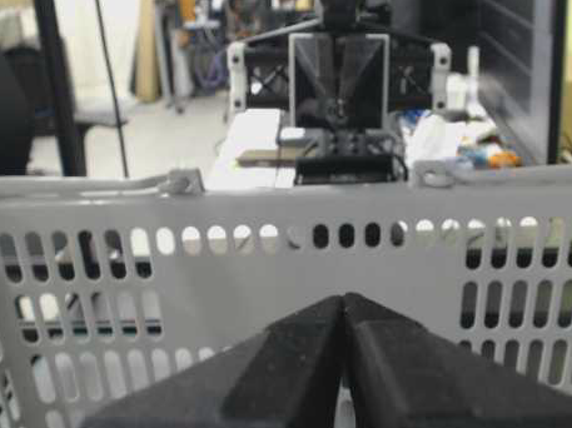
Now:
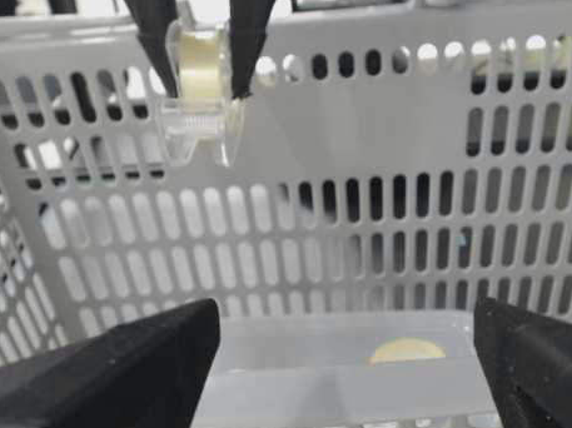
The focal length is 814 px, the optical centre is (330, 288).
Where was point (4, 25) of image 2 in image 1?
[17, 184]
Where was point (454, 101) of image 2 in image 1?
[450, 275]
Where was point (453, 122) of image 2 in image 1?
[448, 294]
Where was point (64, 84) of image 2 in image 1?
[71, 241]
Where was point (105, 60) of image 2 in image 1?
[113, 221]
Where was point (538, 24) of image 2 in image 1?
[529, 206]
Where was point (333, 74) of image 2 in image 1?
[334, 244]
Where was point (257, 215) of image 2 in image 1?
hidden
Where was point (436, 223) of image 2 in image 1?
hidden
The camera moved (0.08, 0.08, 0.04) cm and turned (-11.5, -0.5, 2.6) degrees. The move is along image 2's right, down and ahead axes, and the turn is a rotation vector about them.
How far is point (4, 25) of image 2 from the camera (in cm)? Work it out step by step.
In image 1: (17, 184)
Lens distortion: small
With the camera's turn undone = (17, 184) rotated by (11.5, 0.5, -2.6) degrees = (3, 27)
Disparity in y = 27 − 25 = 2 px, too small to triangulate
Depth by eye ≈ 43.4 cm
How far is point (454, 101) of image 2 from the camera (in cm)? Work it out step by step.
In image 1: (450, 275)
Lens distortion: small
With the camera's turn undone = (450, 275) rotated by (11.5, 0.5, -2.6) degrees = (456, 103)
Disparity in x = 456 − 454 = 2 px, too small to triangulate
Depth by eye ≈ 47.1 cm
